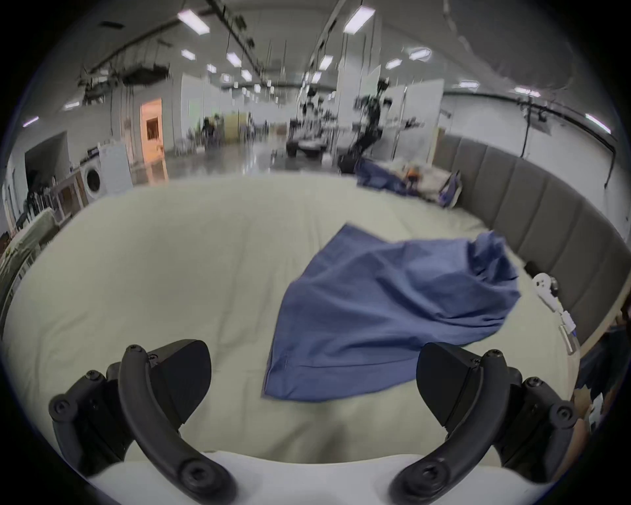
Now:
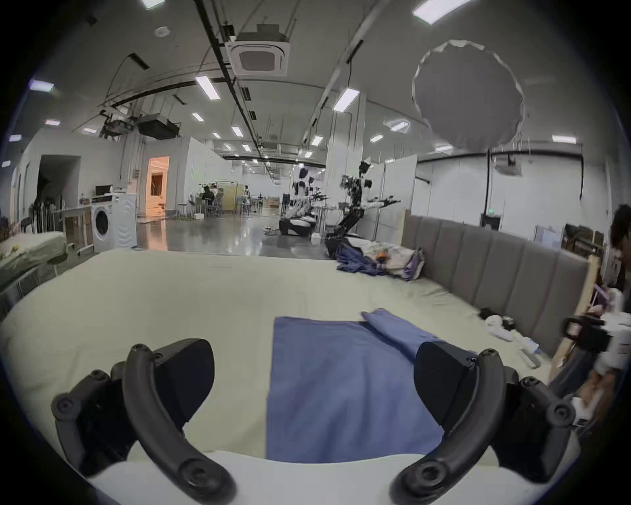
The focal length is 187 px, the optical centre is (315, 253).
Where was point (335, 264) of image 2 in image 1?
[355, 180]
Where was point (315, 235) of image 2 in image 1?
[326, 158]
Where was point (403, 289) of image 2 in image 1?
[441, 219]
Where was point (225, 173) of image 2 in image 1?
[225, 104]
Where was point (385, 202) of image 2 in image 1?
[407, 124]
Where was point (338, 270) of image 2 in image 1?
[358, 187]
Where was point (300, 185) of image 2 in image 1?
[309, 106]
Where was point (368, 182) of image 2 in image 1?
[387, 101]
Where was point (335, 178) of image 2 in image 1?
[348, 101]
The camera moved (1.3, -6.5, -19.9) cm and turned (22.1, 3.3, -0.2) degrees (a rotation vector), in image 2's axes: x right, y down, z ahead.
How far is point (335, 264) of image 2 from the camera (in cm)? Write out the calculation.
In image 1: (355, 180)
Lens distortion: small
Without the rotation = (355, 180) rotated by (-22.1, -3.3, 0.2) degrees = (342, 256)
Parallax in y = 256 − 264 = -8 px, too small to triangulate
Depth ≈ 104.9 cm
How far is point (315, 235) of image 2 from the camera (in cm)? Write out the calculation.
In image 1: (326, 158)
Lens distortion: too large to triangulate
Depth ≈ 370.1 cm
